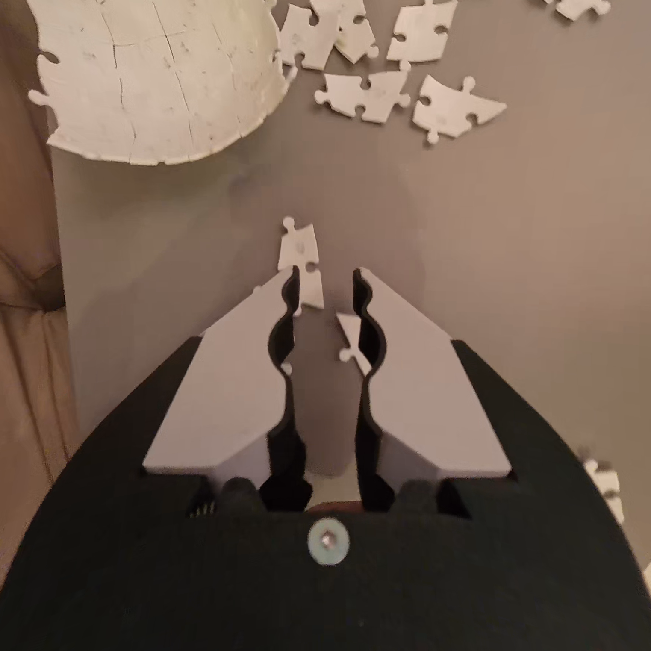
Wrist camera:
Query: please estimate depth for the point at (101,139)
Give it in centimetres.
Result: about 14.3 centimetres
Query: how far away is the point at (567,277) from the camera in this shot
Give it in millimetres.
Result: about 166 millimetres
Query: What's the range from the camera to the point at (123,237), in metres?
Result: about 0.172 metres
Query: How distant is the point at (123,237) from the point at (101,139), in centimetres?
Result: about 4.6 centimetres
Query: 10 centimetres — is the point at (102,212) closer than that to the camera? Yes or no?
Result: no
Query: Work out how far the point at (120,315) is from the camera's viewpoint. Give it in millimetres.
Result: about 173 millimetres
